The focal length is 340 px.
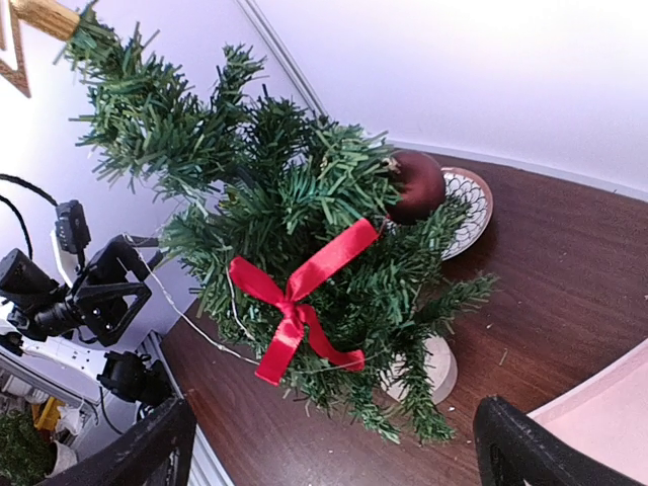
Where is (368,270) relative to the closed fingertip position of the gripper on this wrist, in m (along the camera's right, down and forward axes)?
(0.020, -0.038, 0.093)

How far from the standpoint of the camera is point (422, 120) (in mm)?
678

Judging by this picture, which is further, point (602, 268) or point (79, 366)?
point (79, 366)

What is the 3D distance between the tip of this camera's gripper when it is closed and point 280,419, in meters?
0.438

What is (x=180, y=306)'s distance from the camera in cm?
77.9

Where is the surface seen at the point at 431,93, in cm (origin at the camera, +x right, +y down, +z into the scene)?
(19.7, -28.2, 59.8)

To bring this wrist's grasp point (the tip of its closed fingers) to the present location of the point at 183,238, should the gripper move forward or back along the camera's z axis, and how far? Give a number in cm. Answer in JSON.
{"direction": "forward", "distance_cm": 6.8}

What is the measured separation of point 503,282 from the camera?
434mm

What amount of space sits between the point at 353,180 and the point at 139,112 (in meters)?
0.106

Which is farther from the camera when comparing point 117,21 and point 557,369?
point 117,21

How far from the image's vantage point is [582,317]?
0.343 meters

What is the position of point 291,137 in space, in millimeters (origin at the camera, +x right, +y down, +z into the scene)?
(-22, -61, 197)

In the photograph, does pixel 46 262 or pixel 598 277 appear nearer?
pixel 598 277

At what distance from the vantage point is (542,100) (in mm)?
434

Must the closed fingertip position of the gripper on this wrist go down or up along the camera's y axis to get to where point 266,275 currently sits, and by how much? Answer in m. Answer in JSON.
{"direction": "up", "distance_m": 0.037}

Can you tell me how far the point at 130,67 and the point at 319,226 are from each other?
5.16 inches

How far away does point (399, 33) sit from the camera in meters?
0.528

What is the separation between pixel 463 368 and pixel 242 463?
0.357 m

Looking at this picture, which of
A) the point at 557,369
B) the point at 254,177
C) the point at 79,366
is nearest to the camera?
the point at 254,177

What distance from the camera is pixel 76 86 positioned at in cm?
51.1

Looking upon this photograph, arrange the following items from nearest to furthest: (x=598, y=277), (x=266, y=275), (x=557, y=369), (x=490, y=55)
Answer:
(x=266, y=275), (x=557, y=369), (x=598, y=277), (x=490, y=55)

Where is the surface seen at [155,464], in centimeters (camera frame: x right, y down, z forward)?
(-4.8, 6.1, 7.2)

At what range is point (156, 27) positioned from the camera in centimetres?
57.7

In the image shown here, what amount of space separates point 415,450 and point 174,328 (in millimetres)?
609

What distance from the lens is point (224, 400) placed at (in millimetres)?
539

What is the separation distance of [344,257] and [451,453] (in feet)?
1.056

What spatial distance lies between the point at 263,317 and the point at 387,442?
31.2 centimetres
